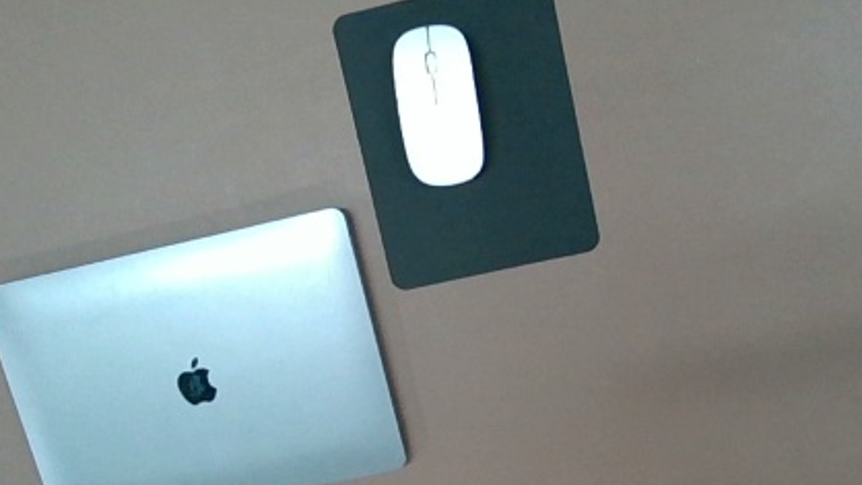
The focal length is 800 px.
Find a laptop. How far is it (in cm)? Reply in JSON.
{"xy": [201, 372], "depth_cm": 63.8}
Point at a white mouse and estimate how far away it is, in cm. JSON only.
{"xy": [429, 58], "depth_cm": 57.6}
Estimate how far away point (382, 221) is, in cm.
61.8
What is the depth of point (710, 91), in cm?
59.2
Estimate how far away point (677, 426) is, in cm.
64.1
